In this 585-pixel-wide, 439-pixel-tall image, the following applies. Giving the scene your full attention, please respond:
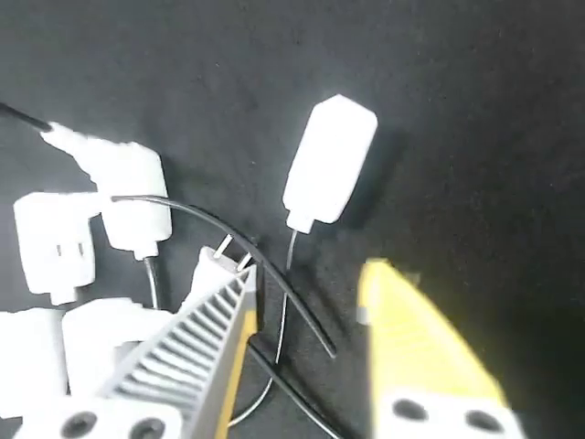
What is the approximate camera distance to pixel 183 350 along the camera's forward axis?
0.09 meters

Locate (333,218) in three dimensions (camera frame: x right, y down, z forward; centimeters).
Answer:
(2.1, 0.2, 17.2)

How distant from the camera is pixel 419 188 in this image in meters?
0.19

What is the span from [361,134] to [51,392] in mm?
191

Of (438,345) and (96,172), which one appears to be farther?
(96,172)

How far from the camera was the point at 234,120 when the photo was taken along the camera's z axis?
0.22 metres

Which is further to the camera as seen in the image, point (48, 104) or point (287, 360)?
point (48, 104)

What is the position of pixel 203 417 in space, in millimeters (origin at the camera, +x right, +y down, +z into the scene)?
(-15, 38, 78)

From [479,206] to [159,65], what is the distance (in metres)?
0.19

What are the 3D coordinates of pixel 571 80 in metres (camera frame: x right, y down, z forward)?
(0.123, -0.057, 0.177)

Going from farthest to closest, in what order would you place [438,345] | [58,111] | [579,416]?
1. [58,111]
2. [579,416]
3. [438,345]

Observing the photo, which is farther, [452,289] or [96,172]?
[96,172]

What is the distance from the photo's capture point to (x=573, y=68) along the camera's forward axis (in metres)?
0.18

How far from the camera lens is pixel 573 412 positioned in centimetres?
15.3

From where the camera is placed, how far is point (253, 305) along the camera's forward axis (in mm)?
114

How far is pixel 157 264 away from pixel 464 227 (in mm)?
150

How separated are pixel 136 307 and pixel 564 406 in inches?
7.32

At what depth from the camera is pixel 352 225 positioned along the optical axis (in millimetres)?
192

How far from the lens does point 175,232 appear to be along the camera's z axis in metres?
0.22

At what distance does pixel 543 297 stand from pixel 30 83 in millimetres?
312

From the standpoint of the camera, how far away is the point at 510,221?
0.17m

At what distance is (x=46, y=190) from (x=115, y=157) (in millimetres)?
76

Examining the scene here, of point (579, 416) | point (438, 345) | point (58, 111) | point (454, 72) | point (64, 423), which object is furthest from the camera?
point (58, 111)
